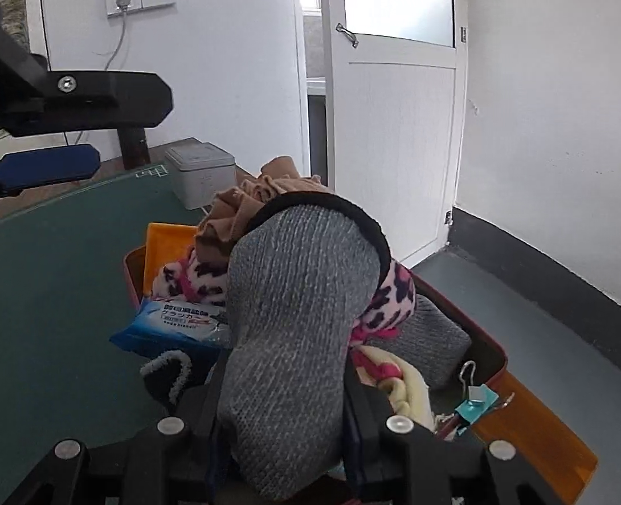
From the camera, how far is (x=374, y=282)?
4.88 inches

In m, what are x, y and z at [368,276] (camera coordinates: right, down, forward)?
(0.020, 0.008, 0.120)

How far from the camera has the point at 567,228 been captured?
1.143 m

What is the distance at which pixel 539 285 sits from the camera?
1.332 metres

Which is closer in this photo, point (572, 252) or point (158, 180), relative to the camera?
point (158, 180)

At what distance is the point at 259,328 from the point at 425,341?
0.128m

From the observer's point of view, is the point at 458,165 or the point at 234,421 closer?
the point at 234,421

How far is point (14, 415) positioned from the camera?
0.179 m

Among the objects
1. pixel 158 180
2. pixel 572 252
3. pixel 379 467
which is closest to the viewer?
pixel 379 467

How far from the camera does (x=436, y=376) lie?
0.600ft

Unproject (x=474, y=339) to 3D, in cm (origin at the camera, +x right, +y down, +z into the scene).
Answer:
(10.0, 5.1, 19.2)

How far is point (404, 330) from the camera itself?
0.197 metres

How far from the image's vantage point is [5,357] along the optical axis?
8.91 inches

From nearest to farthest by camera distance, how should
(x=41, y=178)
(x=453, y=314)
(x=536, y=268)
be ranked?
(x=41, y=178) → (x=453, y=314) → (x=536, y=268)

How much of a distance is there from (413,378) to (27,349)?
32.7 centimetres

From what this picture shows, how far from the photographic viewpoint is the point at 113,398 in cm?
21.0

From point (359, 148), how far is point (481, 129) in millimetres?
717

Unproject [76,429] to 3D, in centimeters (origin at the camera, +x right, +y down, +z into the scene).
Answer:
(-16.4, 12.4, 18.3)

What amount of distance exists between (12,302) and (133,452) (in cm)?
38.4

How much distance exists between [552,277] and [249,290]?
1584mm

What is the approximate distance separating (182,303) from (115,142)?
0.772m

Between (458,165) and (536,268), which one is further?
(458,165)

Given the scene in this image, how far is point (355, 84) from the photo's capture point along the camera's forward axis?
936 millimetres
